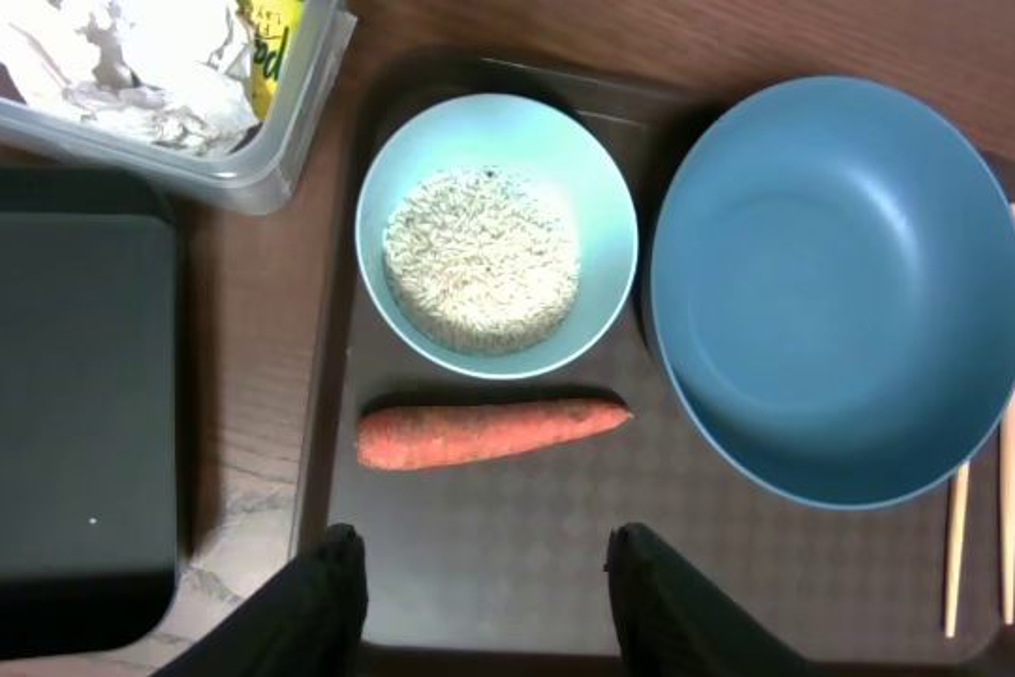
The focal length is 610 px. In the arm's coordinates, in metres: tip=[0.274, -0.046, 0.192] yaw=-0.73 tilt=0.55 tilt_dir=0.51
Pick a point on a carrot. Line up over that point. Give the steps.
Carrot: at (412, 439)
Where the gripper would land: (401, 441)
Offset right in the image ≈ 0.005 m
Offset up in the image ≈ 0.000 m
Image right, in the arm's axes = (cos(yaw), sin(yaw)) = (cos(-0.73), sin(-0.73)) = (0.745, -0.667)
Image up, in the arm's axes = (-sin(yaw), cos(yaw)) = (0.667, 0.745)
Move = offset right * image right + offset up * image up = 0.005 * (0.745, -0.667) + 0.000 * (0.667, 0.745) = (0.004, -0.003) m
New position = tip + move = (0.274, -0.046) + (0.004, -0.003) = (0.278, -0.049) m
Distance to move = sqrt(0.004^2 + (-0.003)^2) = 0.005 m
Lined up before the move (within 0.02 m)? 0.005 < 0.02, so yes
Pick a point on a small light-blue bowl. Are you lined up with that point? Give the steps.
Small light-blue bowl: at (487, 130)
Where the gripper would land: (401, 441)
Offset right in the image ≈ 0.035 m
Offset up in the image ≈ 0.139 m
Image right, in the arm's axes = (cos(yaw), sin(yaw)) = (cos(-0.73), sin(-0.73)) = (0.745, -0.667)
Image up, in the arm's axes = (-sin(yaw), cos(yaw)) = (0.667, 0.745)
Move = offset right * image right + offset up * image up = 0.035 * (0.745, -0.667) + 0.139 * (0.667, 0.745) = (0.119, 0.080) m
New position = tip + move = (0.274, -0.046) + (0.119, 0.080) = (0.393, 0.034) m
Distance to move = sqrt(0.119^2 + 0.080^2) = 0.143 m
Lined up (within 0.02 m)? 0.143 >= 0.02, so no
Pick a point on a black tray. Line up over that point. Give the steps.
Black tray: at (484, 533)
Where the gripper would land: (401, 441)
Offset right in the image ≈ 0.043 m
Offset up in the image ≈ -0.048 m
Image right, in the arm's axes = (cos(yaw), sin(yaw)) = (cos(-0.73), sin(-0.73)) = (0.745, -0.667)
Image up, in the arm's axes = (-sin(yaw), cos(yaw)) = (0.667, 0.745)
Move = offset right * image right + offset up * image up = 0.043 * (0.745, -0.667) + (-0.048) * (0.667, 0.745) = (0.000, -0.064) m
New position = tip + move = (0.274, -0.046) + (0.000, -0.064) = (0.274, -0.110) m
Distance to move = sqrt(0.000^2 + (-0.064)^2) = 0.064 m
Lined up before the move (within 0.02 m)? 0.064 >= 0.02, so no
